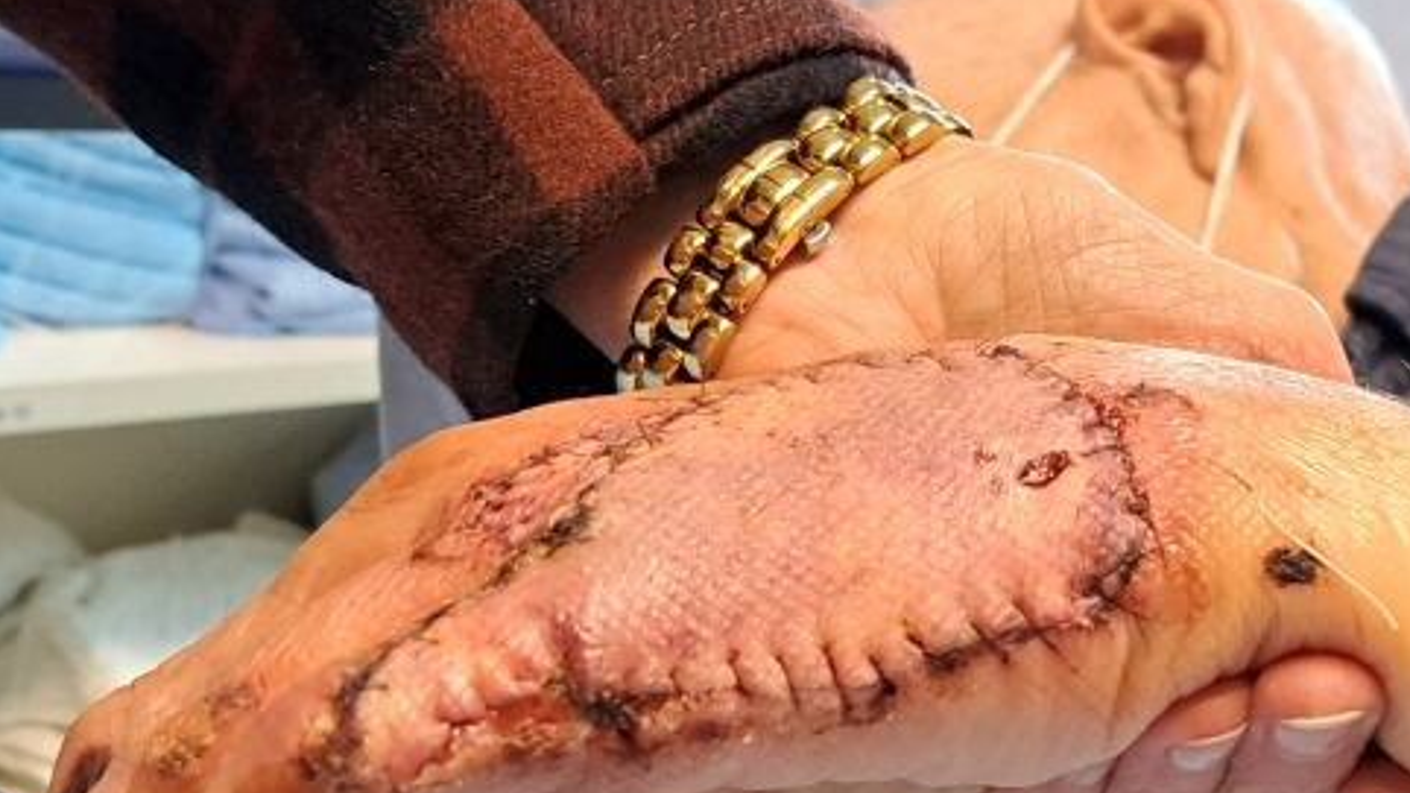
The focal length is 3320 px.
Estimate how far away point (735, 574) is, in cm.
38.8
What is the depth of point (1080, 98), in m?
0.66
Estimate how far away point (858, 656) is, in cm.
38.6
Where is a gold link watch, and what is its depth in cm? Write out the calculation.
Pixel: (770, 223)
Opposite edges: (618, 376), (908, 86)
Size in the image = sqrt((908 - 618)^2 + (376 - 86)^2) = 410 px
True size ≈ 6.0 cm
Depth = focal length * true size / size in the image = 3320 * 6.0 / 410 = 48.6 cm
